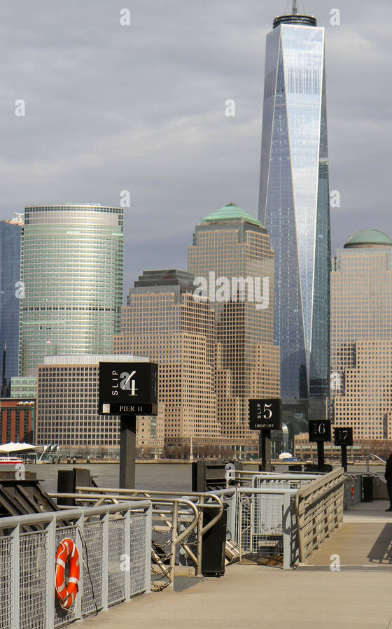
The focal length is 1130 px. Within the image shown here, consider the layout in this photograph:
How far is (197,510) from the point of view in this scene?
14.3 metres

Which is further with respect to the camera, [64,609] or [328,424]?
[328,424]

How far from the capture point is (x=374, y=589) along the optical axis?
532 inches

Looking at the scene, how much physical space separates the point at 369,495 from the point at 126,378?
24.0 meters

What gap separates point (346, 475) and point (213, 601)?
91.9ft

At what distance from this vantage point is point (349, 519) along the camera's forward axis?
92.6ft

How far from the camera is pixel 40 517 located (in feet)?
32.2

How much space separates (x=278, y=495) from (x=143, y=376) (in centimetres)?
364

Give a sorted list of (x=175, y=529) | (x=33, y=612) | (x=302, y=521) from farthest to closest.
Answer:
(x=302, y=521) → (x=175, y=529) → (x=33, y=612)

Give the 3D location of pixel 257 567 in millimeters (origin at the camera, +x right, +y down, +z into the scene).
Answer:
(918, 3747, 16748)

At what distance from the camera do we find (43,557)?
33.1ft

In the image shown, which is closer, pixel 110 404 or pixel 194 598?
pixel 194 598

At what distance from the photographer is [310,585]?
45.8ft

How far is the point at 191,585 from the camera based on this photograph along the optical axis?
14.1 m

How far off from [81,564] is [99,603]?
756 millimetres

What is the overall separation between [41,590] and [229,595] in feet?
11.6

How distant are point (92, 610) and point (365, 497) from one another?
30373 millimetres

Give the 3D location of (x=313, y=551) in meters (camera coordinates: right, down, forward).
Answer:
(1.98, 4.01, 19.04)

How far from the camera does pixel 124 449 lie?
1831 centimetres

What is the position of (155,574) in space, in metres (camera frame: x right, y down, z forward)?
(-0.52, 3.39, 14.79)

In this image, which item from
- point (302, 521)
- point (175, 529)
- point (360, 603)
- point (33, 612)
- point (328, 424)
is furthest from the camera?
point (328, 424)

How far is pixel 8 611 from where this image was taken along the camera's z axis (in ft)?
30.6

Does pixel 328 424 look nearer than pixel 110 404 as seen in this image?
No
